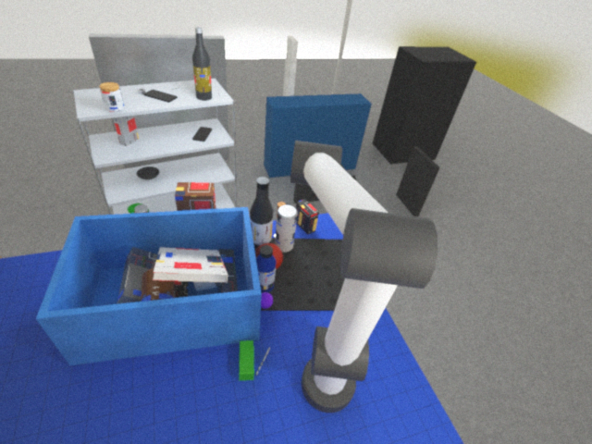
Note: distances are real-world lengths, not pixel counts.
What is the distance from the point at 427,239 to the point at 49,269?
2.979 ft

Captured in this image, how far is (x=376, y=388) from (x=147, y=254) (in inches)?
23.26

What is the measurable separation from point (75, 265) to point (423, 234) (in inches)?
27.38

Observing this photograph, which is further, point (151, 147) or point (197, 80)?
point (151, 147)

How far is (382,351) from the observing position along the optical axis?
79.0cm

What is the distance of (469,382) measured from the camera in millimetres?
1719

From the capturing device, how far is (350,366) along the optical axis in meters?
0.590

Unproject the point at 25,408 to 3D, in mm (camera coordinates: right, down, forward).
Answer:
(-495, 341, 639)

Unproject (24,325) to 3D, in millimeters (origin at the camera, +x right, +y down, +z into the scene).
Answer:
(-588, 223, 756)

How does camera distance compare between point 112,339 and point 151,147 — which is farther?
point 151,147

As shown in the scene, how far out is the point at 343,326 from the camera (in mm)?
504

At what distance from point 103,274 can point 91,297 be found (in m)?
0.081

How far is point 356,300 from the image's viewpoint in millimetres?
447

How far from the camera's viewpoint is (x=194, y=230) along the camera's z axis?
0.852 m

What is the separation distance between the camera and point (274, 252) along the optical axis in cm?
89.0

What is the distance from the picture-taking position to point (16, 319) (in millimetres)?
763

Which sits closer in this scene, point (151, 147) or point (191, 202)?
point (191, 202)

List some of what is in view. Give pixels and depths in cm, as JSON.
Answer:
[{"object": "bottle", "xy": [266, 268], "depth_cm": 81.2}, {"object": "can", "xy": [286, 228], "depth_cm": 91.6}, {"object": "box", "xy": [306, 216], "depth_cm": 101.8}]
